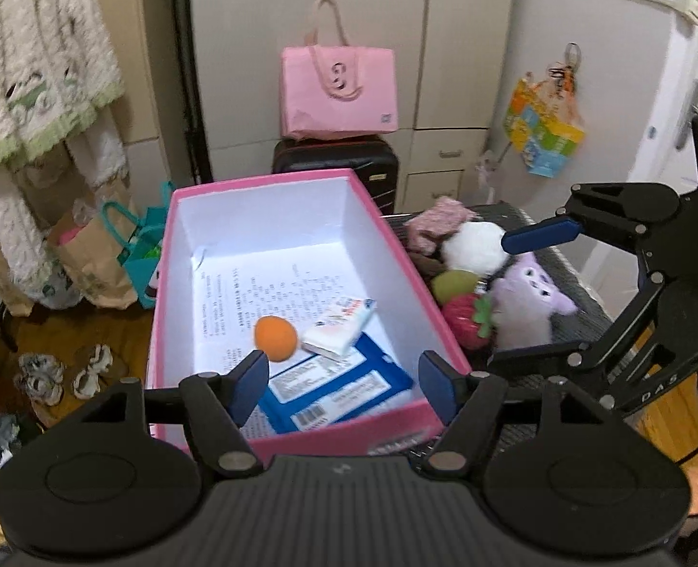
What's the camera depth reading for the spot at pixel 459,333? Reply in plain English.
Somewhere near 35.3 centimeters.
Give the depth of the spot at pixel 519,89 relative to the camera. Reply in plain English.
The camera is 90.4 centimeters from the spot at pixel 519,89.
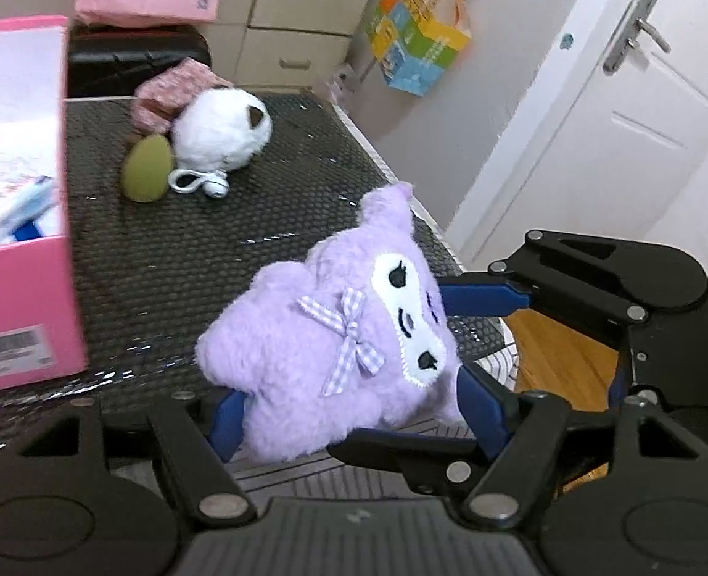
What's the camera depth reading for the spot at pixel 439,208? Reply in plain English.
Somewhere near 106.2 centimeters.
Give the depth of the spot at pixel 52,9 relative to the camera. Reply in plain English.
The camera is 72.8 centimeters from the spot at pixel 52,9.
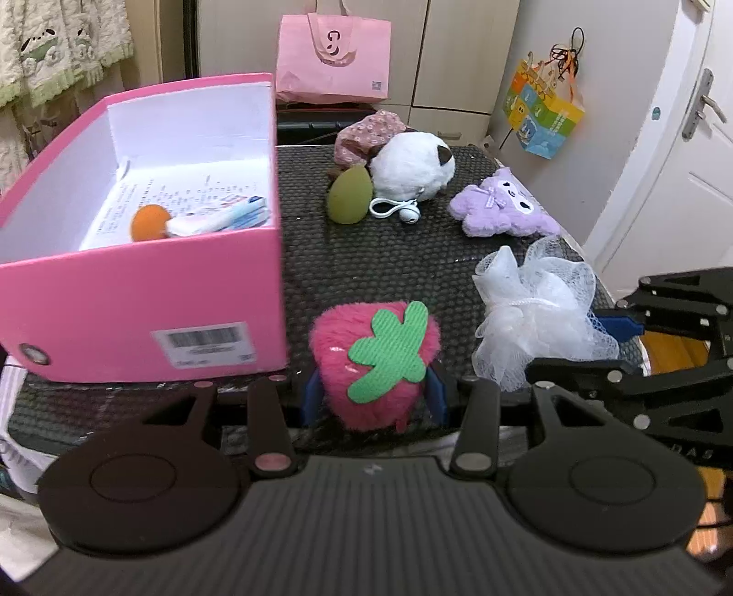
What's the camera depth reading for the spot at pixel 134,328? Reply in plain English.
Somewhere near 13.8 centimeters.
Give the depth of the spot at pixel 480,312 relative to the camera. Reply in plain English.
The camera is 25.5 centimeters from the spot at pixel 480,312.
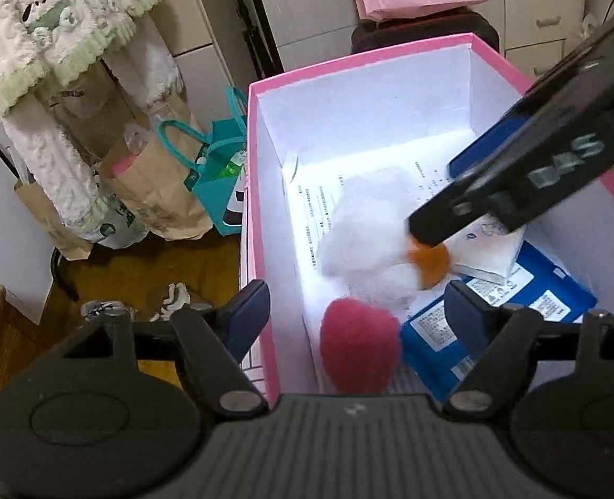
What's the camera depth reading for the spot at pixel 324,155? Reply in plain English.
Somewhere near 37.2 centimeters.
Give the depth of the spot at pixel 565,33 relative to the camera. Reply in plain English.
The camera is 94.9 centimeters from the spot at pixel 565,33.
